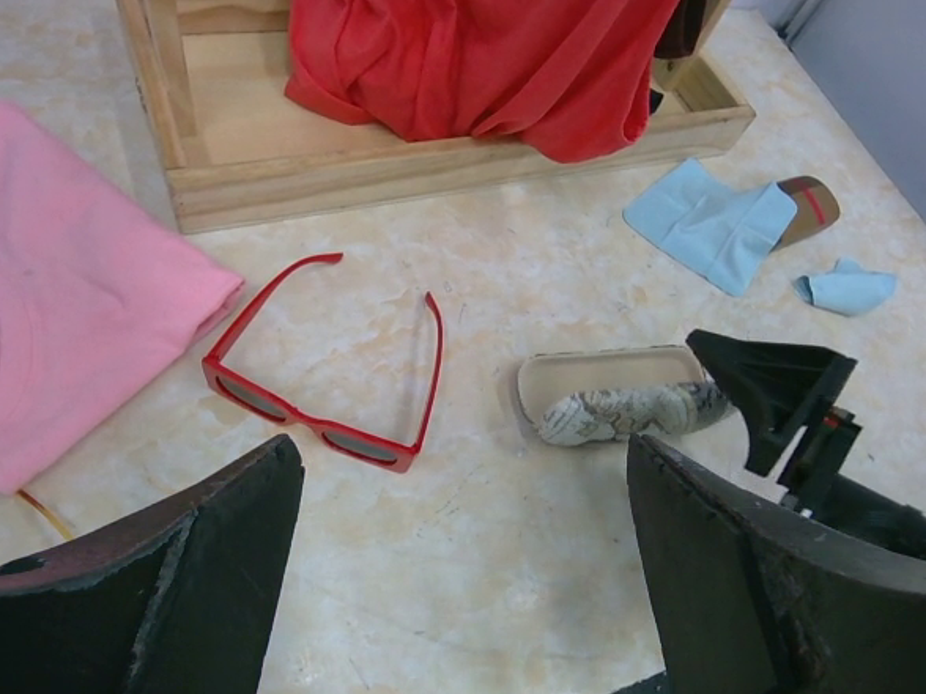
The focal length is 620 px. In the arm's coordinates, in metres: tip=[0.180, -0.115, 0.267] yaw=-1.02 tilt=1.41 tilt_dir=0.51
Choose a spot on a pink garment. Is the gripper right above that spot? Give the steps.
Pink garment: pixel (77, 296)
Going straight down, the gripper lands at: (367, 619)
Offset right in the image ~ -0.204 m
Offset up in the image ~ 0.179 m
Image right, in the arm's axes = (cos(yaw), sin(yaw)) = (cos(-1.02), sin(-1.02)) = (0.523, -0.852)
Image up, in the arm's axes = (-sin(yaw), cos(yaw)) = (0.852, 0.523)
Move = offset right * image right + offset up * image up = -0.204 * (0.523, -0.852) + 0.179 * (0.852, 0.523) = (0.046, 0.267) m
Target = tip + move = (0.180, -0.115) + (0.046, 0.267) = (0.226, 0.152) m
Length of the move = sqrt(0.046**2 + 0.267**2) = 0.271 m
Lined up (within 0.02 m)? 0.271 >= 0.02, so no
